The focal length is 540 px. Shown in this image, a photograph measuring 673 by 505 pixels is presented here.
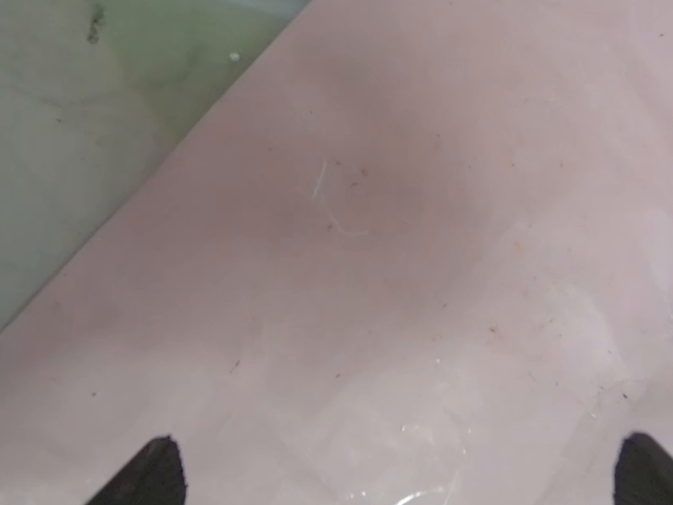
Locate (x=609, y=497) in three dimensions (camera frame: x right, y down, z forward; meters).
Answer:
(0.083, 0.067, 0.166)

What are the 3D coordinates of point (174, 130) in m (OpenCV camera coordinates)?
(-0.036, -0.027, 0.127)

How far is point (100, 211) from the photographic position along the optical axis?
127 millimetres

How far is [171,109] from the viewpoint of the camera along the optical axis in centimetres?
12.6

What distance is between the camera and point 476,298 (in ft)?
0.486

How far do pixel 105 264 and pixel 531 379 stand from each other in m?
0.113

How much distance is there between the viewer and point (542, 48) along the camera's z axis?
0.142 metres

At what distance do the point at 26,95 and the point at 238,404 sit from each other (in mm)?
79

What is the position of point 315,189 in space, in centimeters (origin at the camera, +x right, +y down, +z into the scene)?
(-0.5, -1.5, 13.5)

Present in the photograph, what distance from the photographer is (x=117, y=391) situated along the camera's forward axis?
0.438ft

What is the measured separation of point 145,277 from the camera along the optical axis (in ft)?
0.429

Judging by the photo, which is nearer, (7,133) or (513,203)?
(7,133)

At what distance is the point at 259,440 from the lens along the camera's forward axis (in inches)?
5.58

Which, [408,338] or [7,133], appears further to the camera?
[408,338]

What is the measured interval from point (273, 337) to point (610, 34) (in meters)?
0.124

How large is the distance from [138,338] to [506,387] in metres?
0.095

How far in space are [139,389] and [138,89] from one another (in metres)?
0.063

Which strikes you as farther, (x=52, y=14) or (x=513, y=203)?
(x=513, y=203)

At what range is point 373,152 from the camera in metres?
0.137

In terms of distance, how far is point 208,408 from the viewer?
0.138 metres

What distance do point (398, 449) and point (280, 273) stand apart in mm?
54
